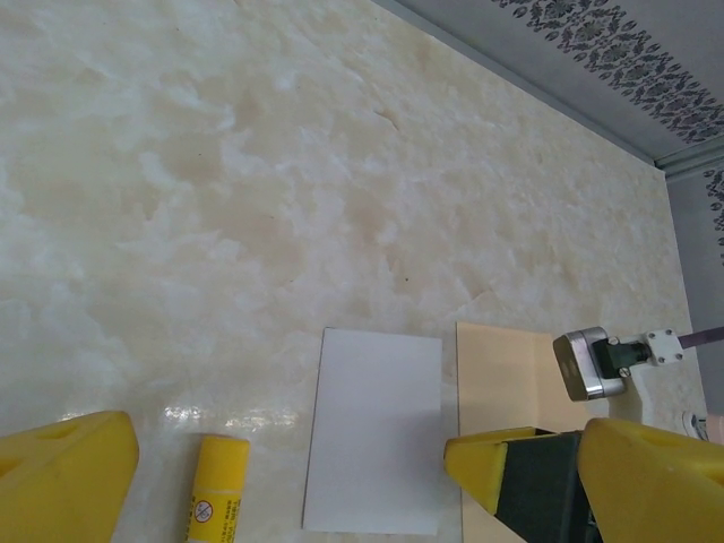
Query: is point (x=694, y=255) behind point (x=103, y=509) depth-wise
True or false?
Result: true
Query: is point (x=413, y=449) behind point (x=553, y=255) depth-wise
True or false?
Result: false
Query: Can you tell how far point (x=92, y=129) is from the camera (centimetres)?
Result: ~24.6 cm
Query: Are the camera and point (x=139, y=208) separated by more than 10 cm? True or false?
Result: true
